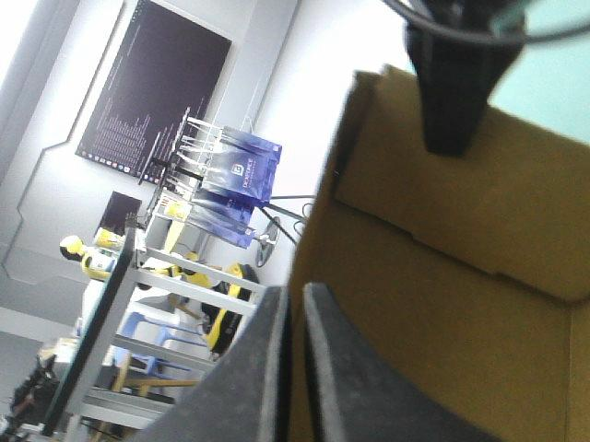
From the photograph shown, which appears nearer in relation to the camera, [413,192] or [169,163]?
[413,192]

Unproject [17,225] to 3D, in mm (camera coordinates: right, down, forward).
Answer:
(-2804, 274, 4717)

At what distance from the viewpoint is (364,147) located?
0.313m

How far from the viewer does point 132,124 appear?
503.6 centimetres

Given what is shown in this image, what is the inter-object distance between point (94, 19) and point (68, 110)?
103.6 cm

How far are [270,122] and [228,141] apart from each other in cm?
279.6

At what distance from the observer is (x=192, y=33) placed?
5208 mm

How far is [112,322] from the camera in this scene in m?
1.789

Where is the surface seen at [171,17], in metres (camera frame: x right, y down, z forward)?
(-1.344, -2.038, 5.148)

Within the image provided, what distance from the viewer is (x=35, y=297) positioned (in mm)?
4728

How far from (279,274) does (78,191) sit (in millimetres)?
2867

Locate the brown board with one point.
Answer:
[443,277]

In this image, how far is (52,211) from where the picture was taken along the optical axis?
4809 mm

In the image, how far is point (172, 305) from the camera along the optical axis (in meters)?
3.770

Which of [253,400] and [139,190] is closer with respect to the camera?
[253,400]

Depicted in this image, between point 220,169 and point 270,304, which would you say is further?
point 220,169

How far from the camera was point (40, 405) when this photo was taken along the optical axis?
1.944 metres

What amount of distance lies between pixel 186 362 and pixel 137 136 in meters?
3.052
